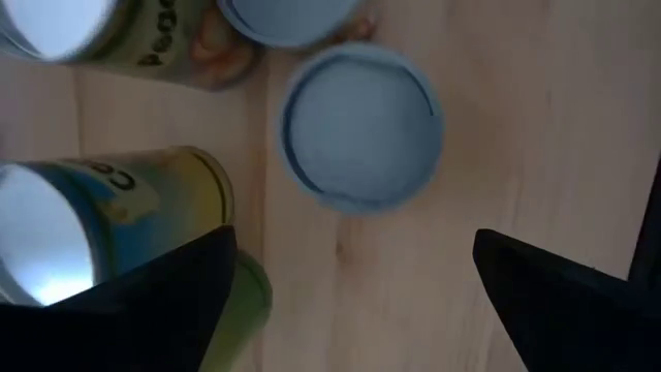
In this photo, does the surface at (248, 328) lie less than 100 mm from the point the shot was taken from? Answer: Nope.
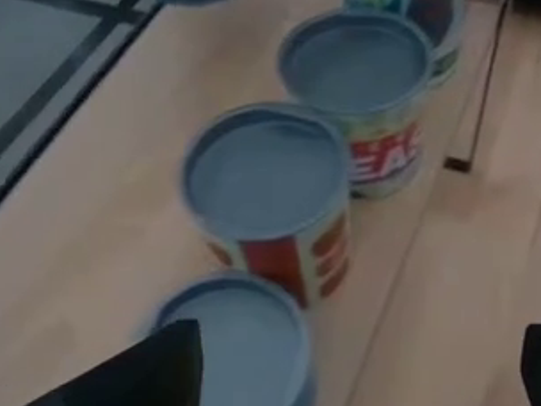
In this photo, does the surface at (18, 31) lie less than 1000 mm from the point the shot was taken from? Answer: Nope.
